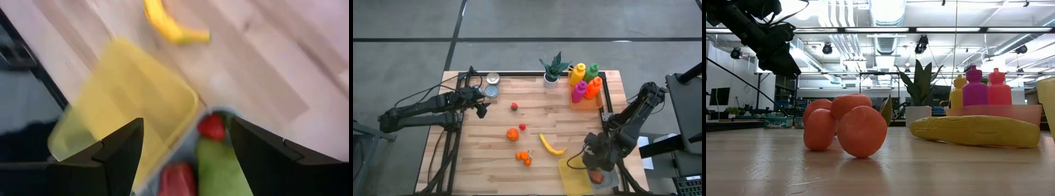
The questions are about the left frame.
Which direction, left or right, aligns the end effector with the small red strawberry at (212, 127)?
Right.
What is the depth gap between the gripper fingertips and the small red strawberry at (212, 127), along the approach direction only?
0.093 m.
